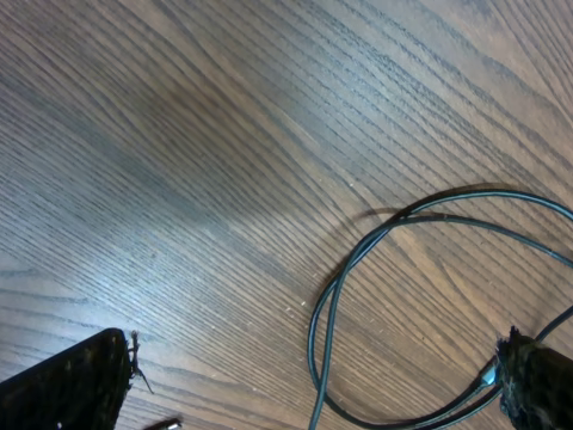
<question>Give me the difference in range between pixel (429, 361) and pixel (148, 161), the first being farther.
1: 76 mm
2: 40 mm</question>
<answer>1</answer>
<question>camera to pixel (152, 53) distance pls
1: 199 mm
2: 376 mm</question>
<answer>1</answer>
<question>camera to pixel (431, 307) distance pls
1: 500 mm
2: 152 mm
3: 84 mm
4: 276 mm</question>
<answer>4</answer>
<question>Estimate the distance between the camera and pixel (414, 343).
1: 1112 mm
2: 565 mm
3: 146 mm
4: 287 mm</question>
<answer>4</answer>
<question>Range to pixel (49, 252)?
1: 234 mm
2: 335 mm
3: 480 mm</question>
<answer>1</answer>
<question>How far is pixel (466, 31) from where the picture was taken?
1: 207 mm
2: 380 mm
3: 698 mm</question>
<answer>1</answer>
<question>How much is the distance from pixel (152, 53) to pixel (429, 361)?
1: 567 mm
2: 70 mm
3: 140 mm
4: 282 mm</question>
<answer>4</answer>
